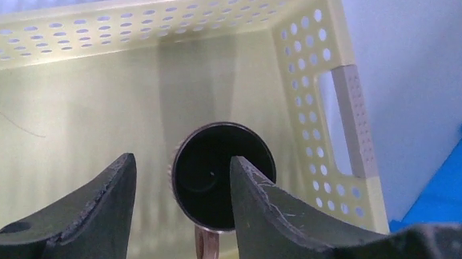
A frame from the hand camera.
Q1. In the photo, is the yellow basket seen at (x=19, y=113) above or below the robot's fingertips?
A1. above

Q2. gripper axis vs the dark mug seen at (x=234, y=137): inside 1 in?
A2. no

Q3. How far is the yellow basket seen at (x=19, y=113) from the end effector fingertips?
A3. around 7.0 in

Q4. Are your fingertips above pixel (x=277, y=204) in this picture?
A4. yes

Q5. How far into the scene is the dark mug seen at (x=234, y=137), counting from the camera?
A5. around 9.1 in

